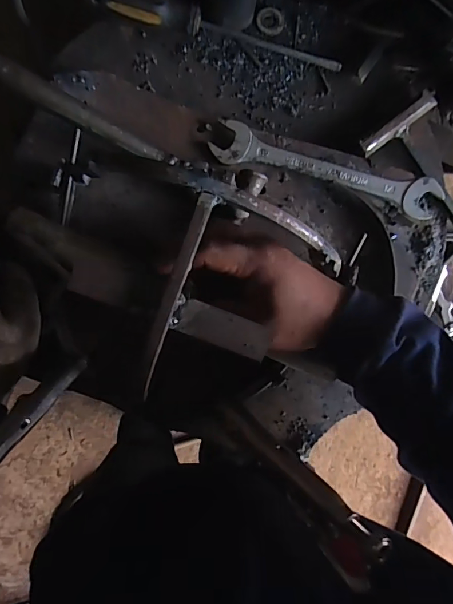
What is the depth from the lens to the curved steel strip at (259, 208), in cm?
29.3
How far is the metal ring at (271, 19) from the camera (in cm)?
41.9
